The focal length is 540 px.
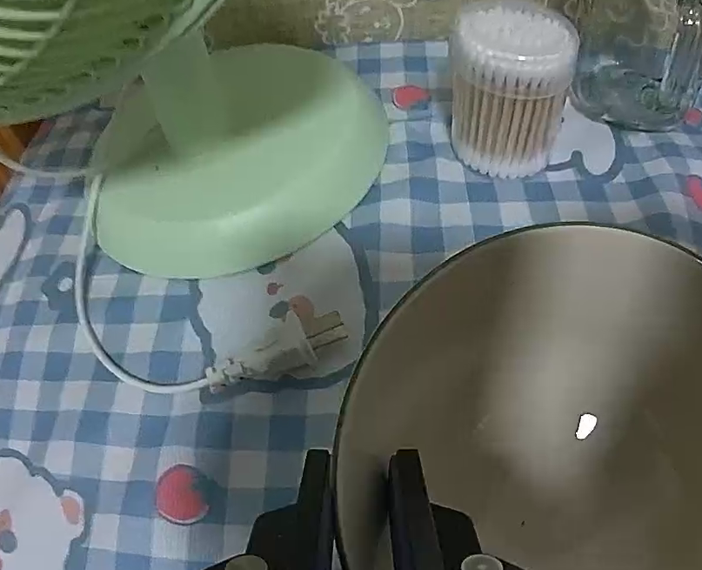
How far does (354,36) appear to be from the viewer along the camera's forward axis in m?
0.333

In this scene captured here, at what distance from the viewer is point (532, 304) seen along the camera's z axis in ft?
0.468

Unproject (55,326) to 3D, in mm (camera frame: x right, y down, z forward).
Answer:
(-146, 18, 235)

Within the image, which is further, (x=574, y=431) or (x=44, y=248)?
(x=44, y=248)

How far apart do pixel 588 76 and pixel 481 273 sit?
20.1 centimetres

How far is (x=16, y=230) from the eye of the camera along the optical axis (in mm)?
277

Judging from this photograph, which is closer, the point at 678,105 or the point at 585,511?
the point at 585,511

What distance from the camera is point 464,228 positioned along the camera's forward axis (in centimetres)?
24.4

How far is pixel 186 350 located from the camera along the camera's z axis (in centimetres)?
22.2

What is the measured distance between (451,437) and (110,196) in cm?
20.9

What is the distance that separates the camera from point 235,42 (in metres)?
0.335

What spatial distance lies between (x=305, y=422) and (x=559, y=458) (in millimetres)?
96

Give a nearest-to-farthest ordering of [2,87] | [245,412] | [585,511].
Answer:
[2,87]
[585,511]
[245,412]

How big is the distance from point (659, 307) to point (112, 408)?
209 millimetres

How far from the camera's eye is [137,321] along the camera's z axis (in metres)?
0.232

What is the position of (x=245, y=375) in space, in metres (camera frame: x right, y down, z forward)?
(-0.043, 0.036, 0.211)

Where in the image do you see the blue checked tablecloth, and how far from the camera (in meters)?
(143, 414), 0.206 meters

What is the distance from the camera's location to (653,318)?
13.6cm

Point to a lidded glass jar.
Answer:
[655,13]
